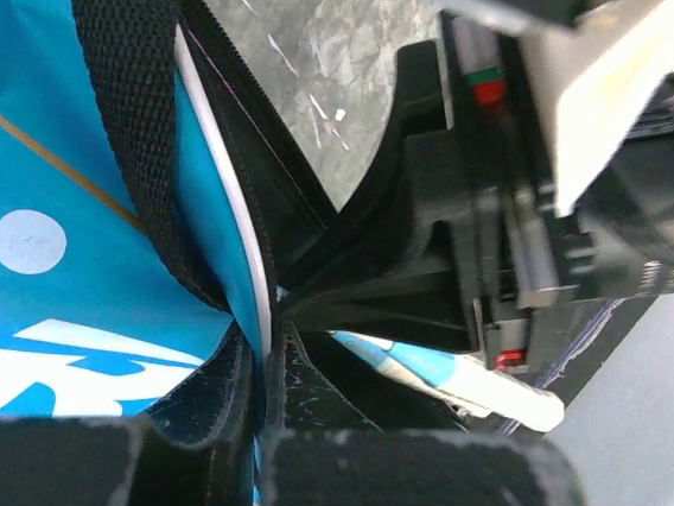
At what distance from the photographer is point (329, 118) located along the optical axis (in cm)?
30.3

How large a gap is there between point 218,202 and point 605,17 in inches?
3.49

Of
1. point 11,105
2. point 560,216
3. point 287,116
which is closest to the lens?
point 560,216

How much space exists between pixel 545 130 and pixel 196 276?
107 millimetres

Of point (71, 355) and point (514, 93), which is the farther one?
point (71, 355)

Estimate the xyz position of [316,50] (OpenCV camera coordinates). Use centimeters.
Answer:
(-1.2, -11.2, 28.8)

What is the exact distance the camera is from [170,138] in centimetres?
12.7

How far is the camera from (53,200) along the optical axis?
22.3 centimetres

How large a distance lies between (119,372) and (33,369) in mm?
41

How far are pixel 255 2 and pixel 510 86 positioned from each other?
193 mm

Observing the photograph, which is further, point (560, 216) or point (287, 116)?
point (287, 116)

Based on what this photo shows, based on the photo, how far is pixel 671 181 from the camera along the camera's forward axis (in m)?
0.119

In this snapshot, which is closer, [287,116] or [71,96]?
[71,96]

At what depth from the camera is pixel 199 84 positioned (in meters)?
0.121

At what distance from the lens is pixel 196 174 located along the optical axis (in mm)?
132

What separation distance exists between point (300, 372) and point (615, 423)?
0.591 metres

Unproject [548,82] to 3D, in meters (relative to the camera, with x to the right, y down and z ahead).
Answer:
(0.038, -0.031, 0.096)

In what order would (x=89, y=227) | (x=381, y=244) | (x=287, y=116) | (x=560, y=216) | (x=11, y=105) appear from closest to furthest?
(x=560, y=216)
(x=381, y=244)
(x=11, y=105)
(x=89, y=227)
(x=287, y=116)

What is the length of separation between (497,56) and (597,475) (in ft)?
2.007

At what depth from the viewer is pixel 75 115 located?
0.216 meters

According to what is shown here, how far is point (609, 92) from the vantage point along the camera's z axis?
90 mm

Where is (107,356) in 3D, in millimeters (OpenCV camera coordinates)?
(-117, 53, 250)

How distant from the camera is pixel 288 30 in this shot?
276 mm
